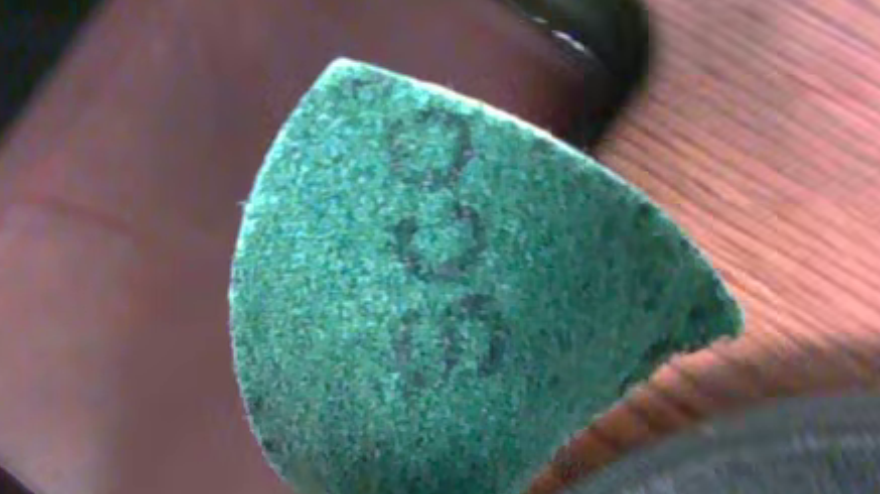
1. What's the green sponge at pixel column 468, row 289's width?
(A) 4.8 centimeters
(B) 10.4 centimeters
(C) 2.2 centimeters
A
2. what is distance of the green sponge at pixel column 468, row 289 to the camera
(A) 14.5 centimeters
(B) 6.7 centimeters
B
